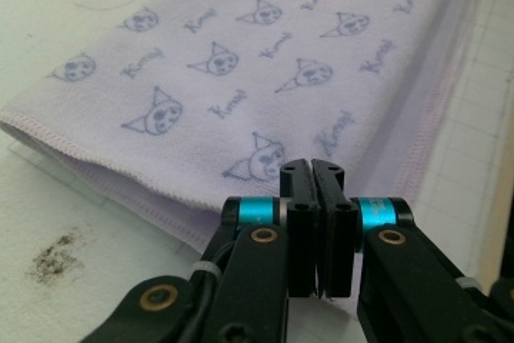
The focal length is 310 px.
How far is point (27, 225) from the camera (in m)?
0.148
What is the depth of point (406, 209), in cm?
8.4
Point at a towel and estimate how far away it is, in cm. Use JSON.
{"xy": [224, 89], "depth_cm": 18.0}
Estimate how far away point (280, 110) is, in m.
0.174
